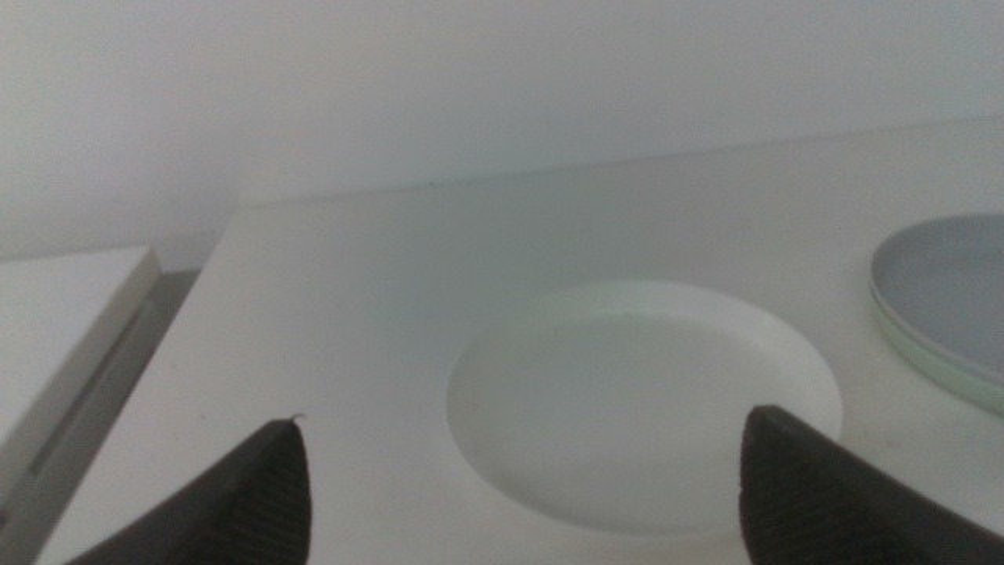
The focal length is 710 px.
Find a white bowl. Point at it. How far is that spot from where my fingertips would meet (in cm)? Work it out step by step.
Where the fingertips would meet: at (532, 456), depth: about 11.9 cm
White bowl: at (643, 400), depth: about 35.2 cm
Forward = object depth - fingertip depth = 35.2 - 11.9 = 23.3 cm
Right of the fingertips: about 6.3 cm
Down from the fingertips: about 2.8 cm
Distance = sqrt(forward^2 + right^2 + down^2) = sqrt(23.3^2 + 6.3^2 + 2.8^2) = 24.3 cm
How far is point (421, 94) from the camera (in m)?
0.576
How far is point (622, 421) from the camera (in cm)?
34.2
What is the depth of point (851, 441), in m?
0.318
